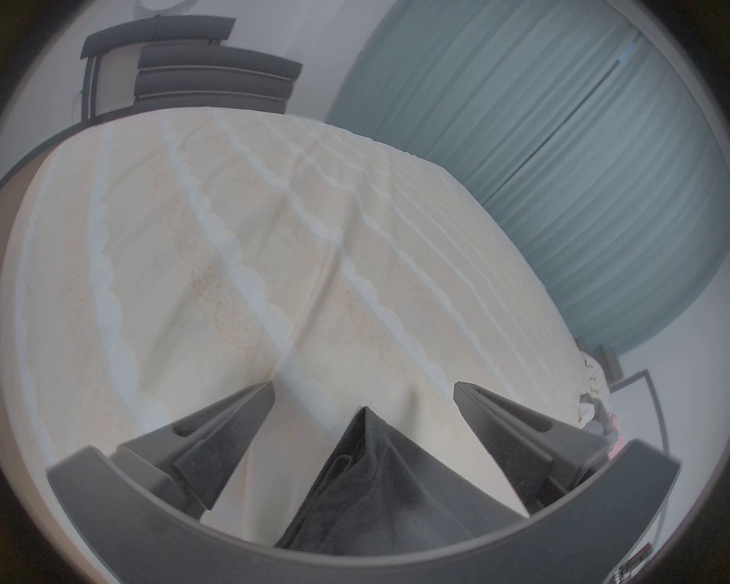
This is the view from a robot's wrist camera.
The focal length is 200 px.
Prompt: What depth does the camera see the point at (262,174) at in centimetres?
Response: approx. 16.5 cm

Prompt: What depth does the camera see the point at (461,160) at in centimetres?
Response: approx. 112.5 cm

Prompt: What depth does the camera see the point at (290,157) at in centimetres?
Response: approx. 20.8 cm

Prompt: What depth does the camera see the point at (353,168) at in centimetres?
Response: approx. 27.2 cm

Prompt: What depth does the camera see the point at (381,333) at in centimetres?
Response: approx. 13.6 cm

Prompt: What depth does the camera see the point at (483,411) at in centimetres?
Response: approx. 6.5 cm

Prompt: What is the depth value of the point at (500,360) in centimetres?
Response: approx. 20.5 cm

